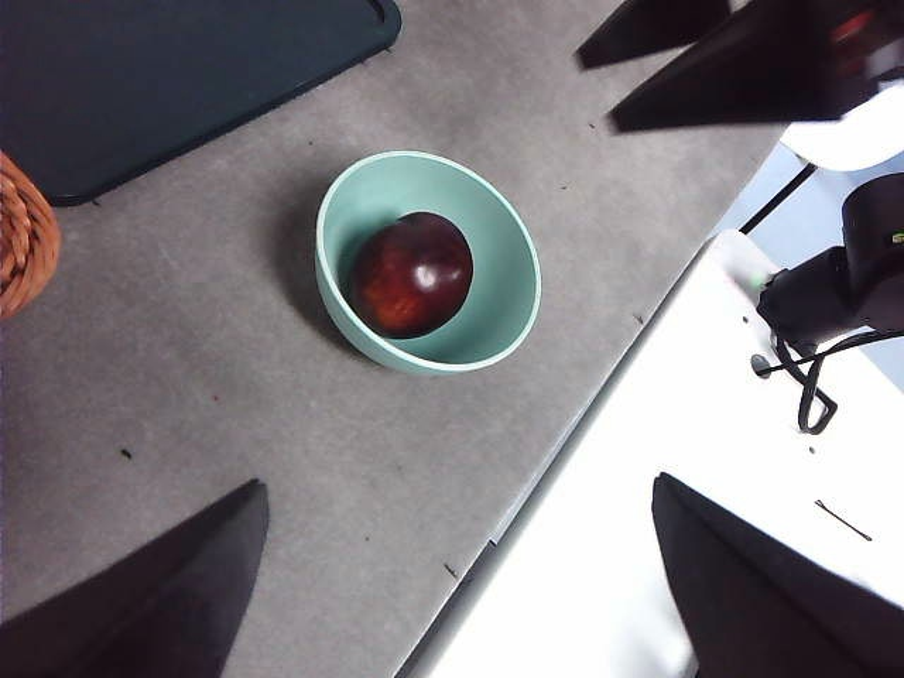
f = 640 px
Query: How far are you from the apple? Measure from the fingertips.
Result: Approximately 19.8 centimeters.
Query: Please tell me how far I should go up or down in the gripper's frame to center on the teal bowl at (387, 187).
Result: Up by 2.7 centimeters.
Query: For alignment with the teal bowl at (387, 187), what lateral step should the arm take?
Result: Left by 4.2 centimeters.
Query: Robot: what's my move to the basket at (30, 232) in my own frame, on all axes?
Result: Left by 15.6 centimeters, then up by 2.6 centimeters, then forward by 12.4 centimeters.
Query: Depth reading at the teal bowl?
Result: Approximately 35.0 centimeters.
